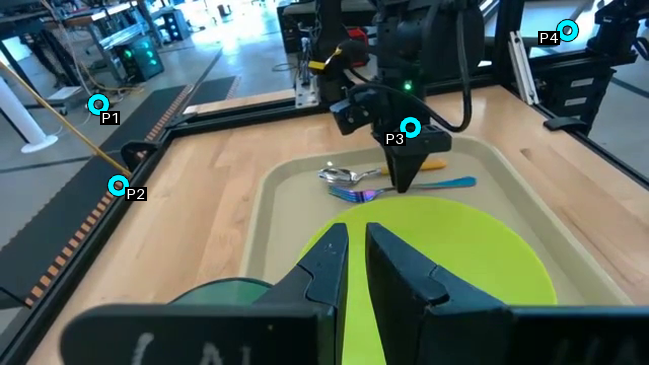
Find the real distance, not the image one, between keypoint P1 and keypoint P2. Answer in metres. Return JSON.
{"value_m": 1.97}
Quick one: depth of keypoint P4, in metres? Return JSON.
{"value_m": 0.72}
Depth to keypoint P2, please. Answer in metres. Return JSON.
{"value_m": 2.26}
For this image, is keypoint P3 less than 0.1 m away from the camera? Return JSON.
{"value": false}
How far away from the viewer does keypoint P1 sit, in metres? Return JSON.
{"value_m": 3.63}
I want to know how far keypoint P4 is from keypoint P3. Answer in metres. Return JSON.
{"value_m": 0.63}
